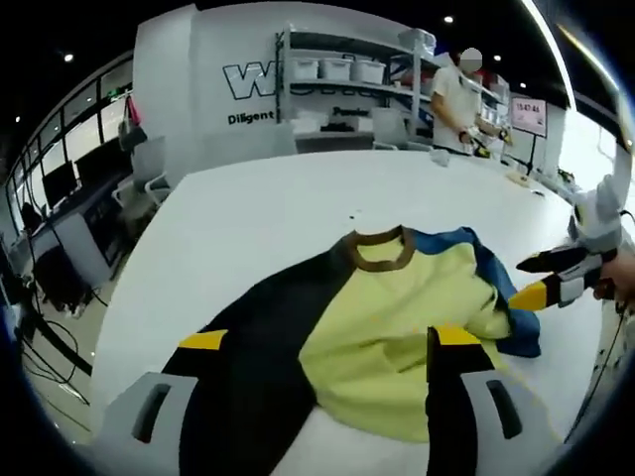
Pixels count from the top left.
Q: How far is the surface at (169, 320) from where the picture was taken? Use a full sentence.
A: Looking through the camera, the surface at (169, 320) is about 8.1 in away.
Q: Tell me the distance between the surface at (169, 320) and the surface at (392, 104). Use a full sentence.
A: The direct distance between the surface at (169, 320) and the surface at (392, 104) works out to 130.0 in.
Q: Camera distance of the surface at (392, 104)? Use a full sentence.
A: The range from the camera to the surface at (392, 104) is 98.2 in.
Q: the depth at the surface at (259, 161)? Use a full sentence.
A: The z-distance from the camera to the surface at (259, 161) is 32.1 in.
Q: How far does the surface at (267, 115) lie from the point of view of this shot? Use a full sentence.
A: By my estimate, the surface at (267, 115) is 82.6 in from the camera.
